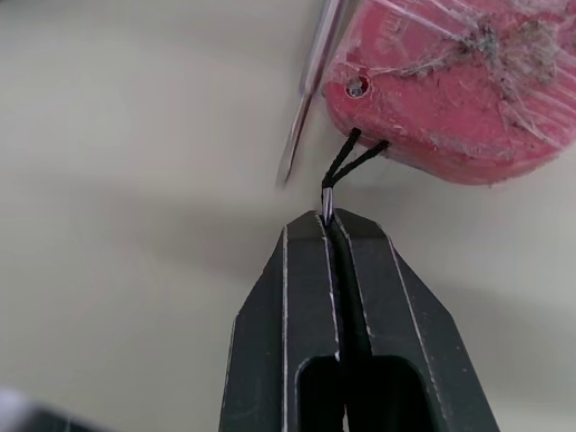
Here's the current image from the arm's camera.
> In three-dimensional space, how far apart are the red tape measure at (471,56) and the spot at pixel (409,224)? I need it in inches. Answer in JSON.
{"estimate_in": 1.5}
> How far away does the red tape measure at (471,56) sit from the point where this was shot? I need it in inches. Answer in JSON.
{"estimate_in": 3.5}
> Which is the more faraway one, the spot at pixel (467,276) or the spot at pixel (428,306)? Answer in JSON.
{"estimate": "spot at pixel (467,276)"}
